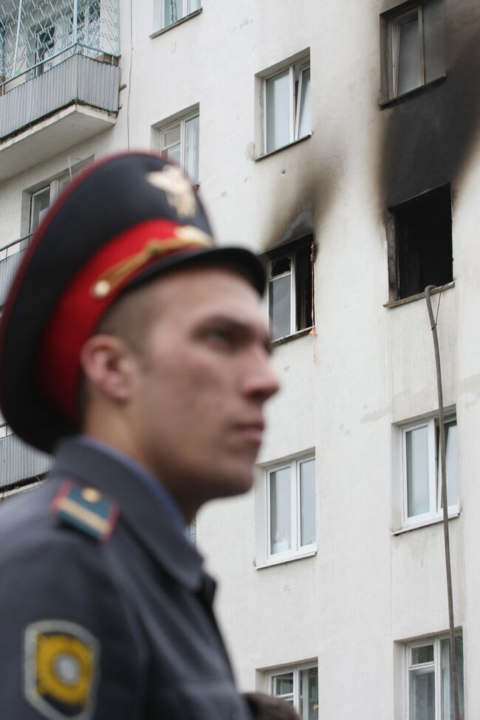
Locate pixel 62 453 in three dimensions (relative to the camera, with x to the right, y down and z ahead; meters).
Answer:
(-0.25, 0.13, 3.95)

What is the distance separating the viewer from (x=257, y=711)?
416 cm

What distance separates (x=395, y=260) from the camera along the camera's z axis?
99.8ft

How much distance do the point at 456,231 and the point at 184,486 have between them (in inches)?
1002

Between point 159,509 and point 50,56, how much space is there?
37.7 metres

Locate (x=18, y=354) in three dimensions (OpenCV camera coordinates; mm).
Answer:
(-338, -8, 4193)

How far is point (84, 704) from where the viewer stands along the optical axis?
3.38m

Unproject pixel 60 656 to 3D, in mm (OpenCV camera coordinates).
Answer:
(-218, 362, 3352)

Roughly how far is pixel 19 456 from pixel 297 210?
754 cm

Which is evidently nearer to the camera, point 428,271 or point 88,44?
point 428,271

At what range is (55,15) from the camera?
41665 mm

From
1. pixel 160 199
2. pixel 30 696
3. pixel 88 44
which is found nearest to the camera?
pixel 30 696

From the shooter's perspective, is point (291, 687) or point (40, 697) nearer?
point (40, 697)

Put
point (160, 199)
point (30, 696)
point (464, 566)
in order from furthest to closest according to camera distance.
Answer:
point (464, 566) → point (160, 199) → point (30, 696)

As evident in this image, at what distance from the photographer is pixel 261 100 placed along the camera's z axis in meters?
35.0

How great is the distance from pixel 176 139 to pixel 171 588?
33533 mm

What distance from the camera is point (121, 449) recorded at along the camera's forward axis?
155 inches

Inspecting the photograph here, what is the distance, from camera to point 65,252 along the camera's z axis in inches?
164

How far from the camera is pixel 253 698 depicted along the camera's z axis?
421 centimetres

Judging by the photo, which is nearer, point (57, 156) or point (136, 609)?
point (136, 609)

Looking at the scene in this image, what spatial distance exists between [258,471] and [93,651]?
1161 inches

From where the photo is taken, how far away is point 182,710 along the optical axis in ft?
11.9

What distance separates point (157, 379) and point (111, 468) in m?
0.18
